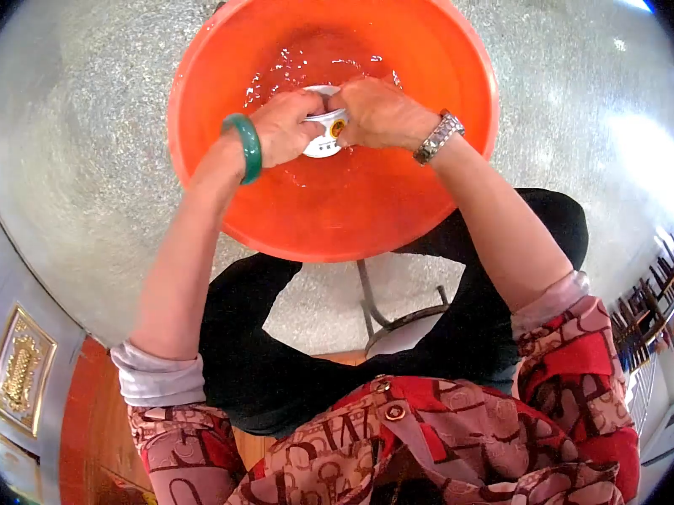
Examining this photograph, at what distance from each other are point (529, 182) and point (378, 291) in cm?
56.1

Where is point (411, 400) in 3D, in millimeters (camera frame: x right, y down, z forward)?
(48, 95, 141)

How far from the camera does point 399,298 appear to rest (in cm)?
83.7

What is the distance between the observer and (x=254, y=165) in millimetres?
189

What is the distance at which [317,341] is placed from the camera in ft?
3.263

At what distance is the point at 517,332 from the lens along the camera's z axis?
18.8 centimetres

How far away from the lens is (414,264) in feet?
2.410

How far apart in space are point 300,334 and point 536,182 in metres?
0.950

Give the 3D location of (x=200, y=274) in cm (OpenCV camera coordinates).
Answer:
(-10.8, 1.7, 18.6)

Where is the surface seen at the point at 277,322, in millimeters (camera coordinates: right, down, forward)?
(-208, 249, 881)

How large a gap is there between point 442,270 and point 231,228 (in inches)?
26.80

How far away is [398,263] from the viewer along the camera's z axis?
2.362 feet

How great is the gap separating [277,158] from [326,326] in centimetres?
80.1

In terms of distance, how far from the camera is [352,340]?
1.008 m

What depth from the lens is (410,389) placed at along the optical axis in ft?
0.506

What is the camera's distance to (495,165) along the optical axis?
1.709 feet
